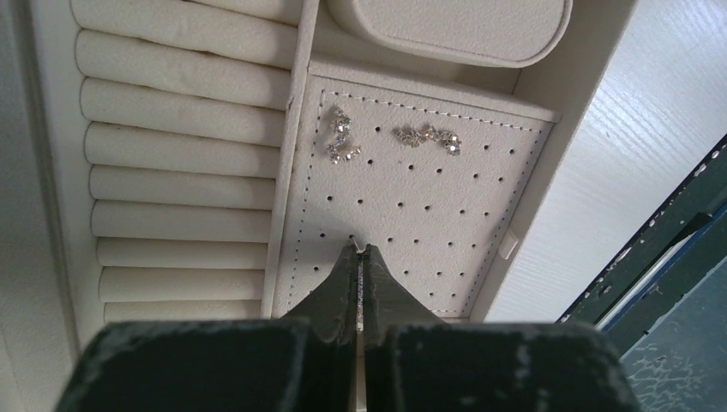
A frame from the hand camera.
I want to know how far the spot at pixel (692, 342) is from the camera.
416 millimeters
Estimate depth: the spot at pixel (175, 92).
114 millimeters
How far off is the spot at pixel (170, 269) from whoever took this picture?
142 millimeters
Where along the depth axis is the spot at pixel (87, 27), counting from the camera?
100 millimeters
How far does the spot at pixel (285, 251) lie from the point of view of this shot?
144 millimeters
What depth does the camera see the spot at pixel (322, 102) at?
120 millimeters
Give me the depth of the spot at pixel (666, 190).
292 millimeters
